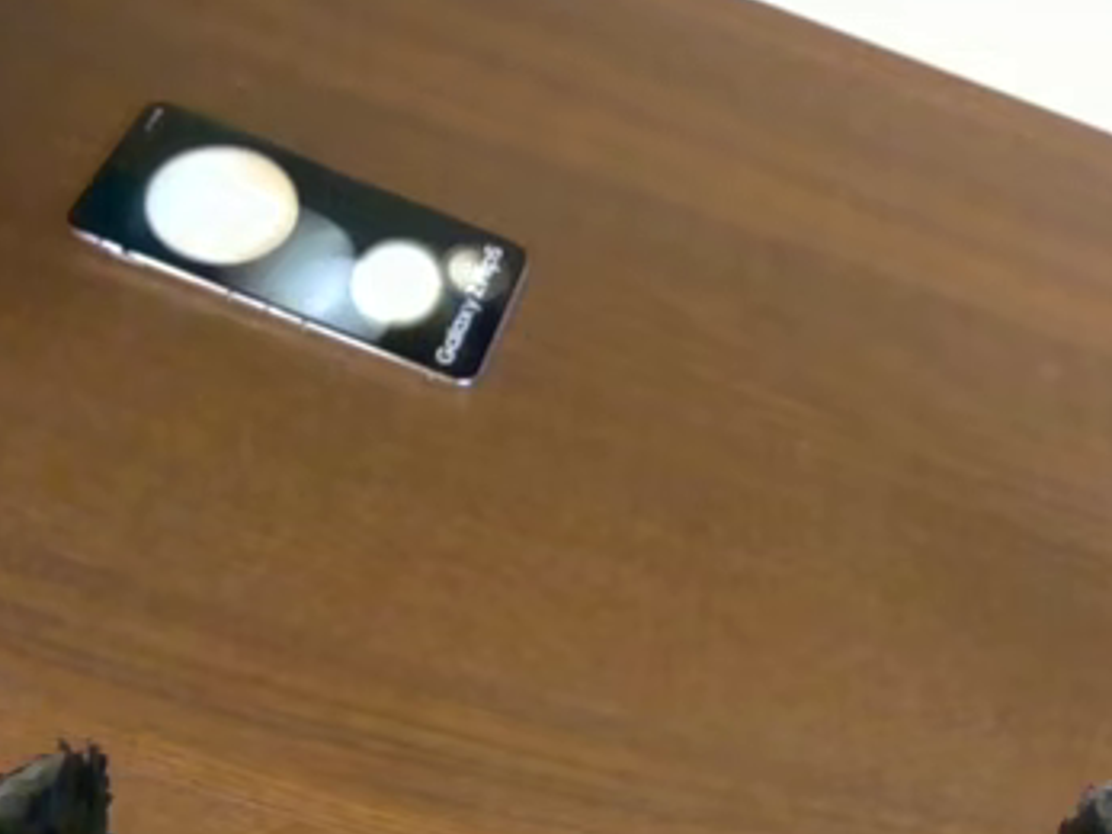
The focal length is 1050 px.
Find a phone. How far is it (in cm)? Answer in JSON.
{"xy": [225, 213], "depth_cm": 40.4}
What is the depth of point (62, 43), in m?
0.429
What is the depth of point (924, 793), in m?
0.371
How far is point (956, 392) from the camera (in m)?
0.455
